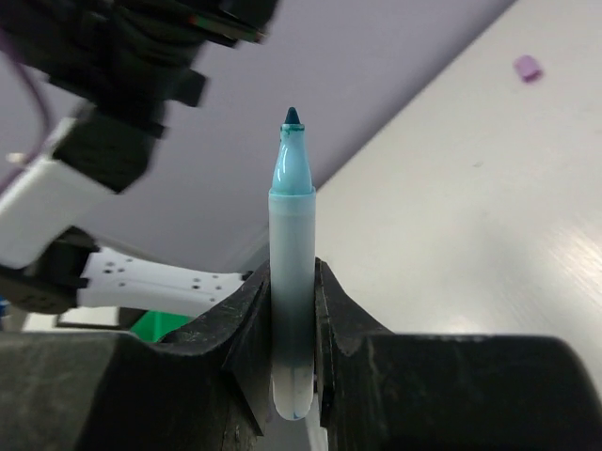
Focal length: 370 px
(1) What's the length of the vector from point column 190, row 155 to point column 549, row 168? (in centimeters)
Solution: Estimated: 56.9 centimeters.
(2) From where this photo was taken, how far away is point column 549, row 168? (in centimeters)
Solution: Approximately 43.8 centimeters.
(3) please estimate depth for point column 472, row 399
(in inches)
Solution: Maybe 1.2 inches.
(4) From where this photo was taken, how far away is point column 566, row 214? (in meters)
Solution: About 0.402 meters from the camera.
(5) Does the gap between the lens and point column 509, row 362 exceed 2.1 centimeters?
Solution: yes
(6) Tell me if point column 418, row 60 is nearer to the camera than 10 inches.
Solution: no
